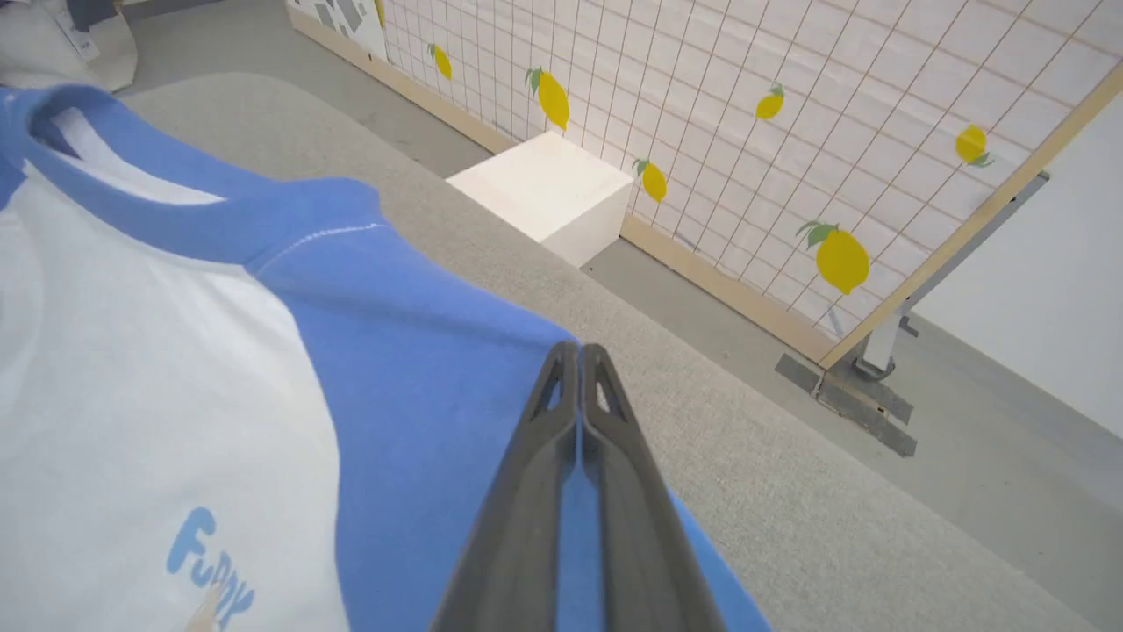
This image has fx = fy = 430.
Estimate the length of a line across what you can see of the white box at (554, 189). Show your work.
Actual size ~ 27.4 cm
Endpoints: (499, 154), (619, 231)
Apparent size = sqrt((619 - 499)**2 + (231 - 154)**2) = 143 px
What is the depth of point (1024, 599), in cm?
23.8
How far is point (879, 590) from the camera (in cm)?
22.4
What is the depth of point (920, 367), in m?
0.782
